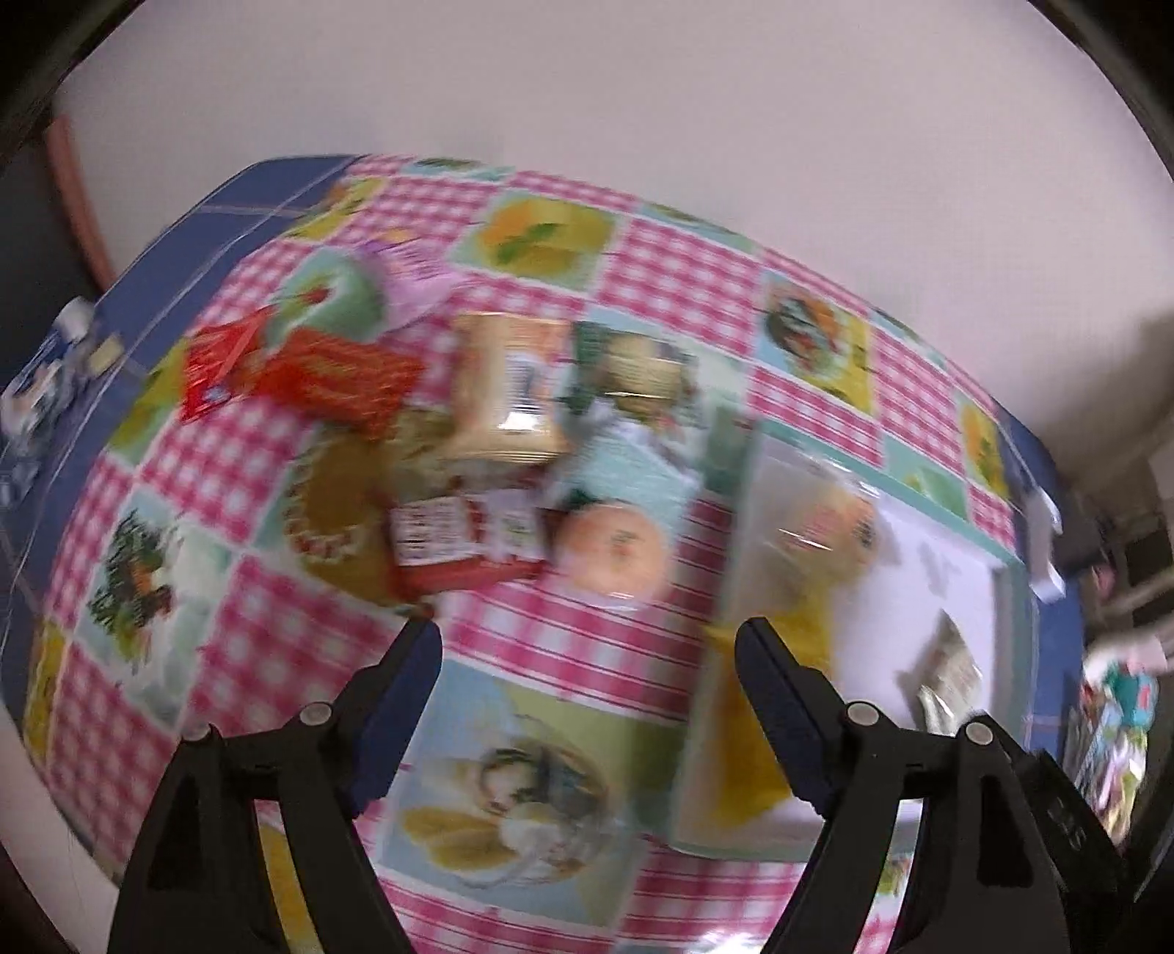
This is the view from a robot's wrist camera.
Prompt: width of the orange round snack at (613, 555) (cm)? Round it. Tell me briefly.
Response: Roughly 5 cm.

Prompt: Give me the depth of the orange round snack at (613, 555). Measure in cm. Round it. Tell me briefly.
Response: Depth: 19 cm.

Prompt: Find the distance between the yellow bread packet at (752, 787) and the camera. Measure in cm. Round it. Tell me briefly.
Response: Looks like 17 cm.

